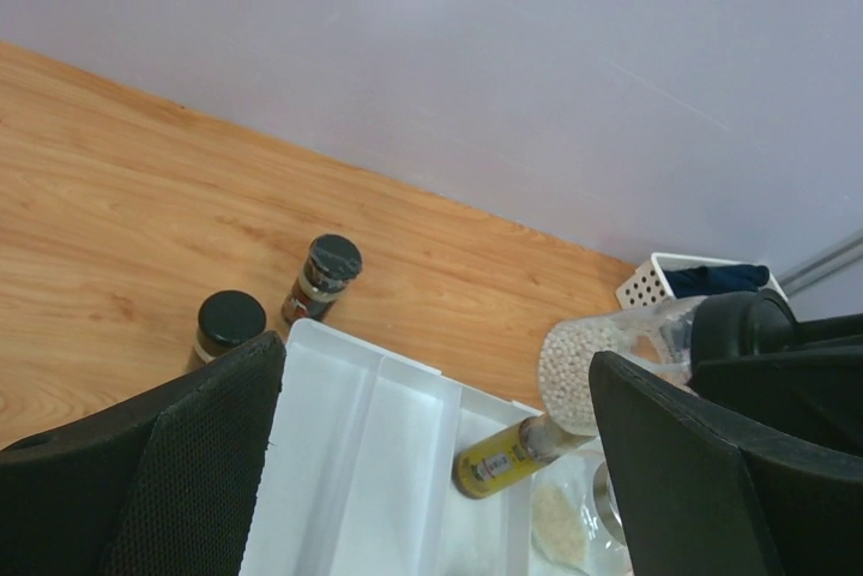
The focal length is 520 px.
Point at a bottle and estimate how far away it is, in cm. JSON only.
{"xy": [506, 456], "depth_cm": 39.2}
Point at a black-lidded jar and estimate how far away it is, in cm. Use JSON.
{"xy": [333, 264], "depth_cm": 38.0}
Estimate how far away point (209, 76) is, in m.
0.499
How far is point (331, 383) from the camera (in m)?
0.446
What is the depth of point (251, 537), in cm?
35.7
